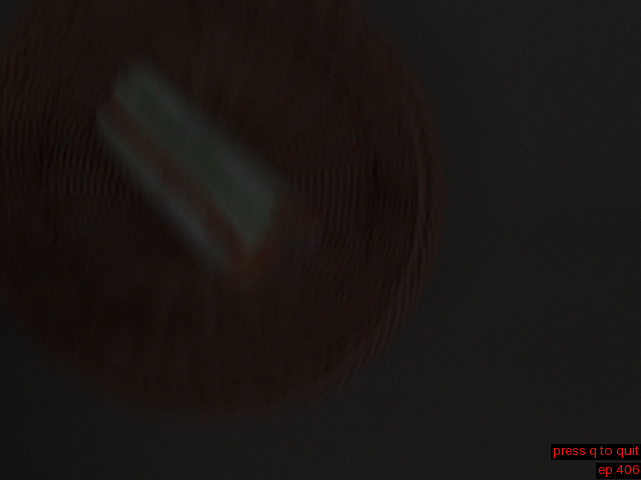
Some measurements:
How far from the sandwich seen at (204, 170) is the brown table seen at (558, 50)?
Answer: 24.1 centimeters
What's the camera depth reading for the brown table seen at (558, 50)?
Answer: 46.2 centimeters
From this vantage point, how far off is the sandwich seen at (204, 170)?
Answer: 37.7 centimeters
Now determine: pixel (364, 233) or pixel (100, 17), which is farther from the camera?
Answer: Pixel (364, 233)
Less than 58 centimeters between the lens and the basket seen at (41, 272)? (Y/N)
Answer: Y
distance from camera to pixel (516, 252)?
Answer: 50.0 centimeters
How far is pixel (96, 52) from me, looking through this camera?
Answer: 43.9 centimeters
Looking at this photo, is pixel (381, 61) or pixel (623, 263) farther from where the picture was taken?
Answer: Pixel (623, 263)
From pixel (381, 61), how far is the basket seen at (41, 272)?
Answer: 25.6 centimeters
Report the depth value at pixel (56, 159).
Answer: 45.9 centimeters
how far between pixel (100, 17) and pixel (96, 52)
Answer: 3.1 centimeters
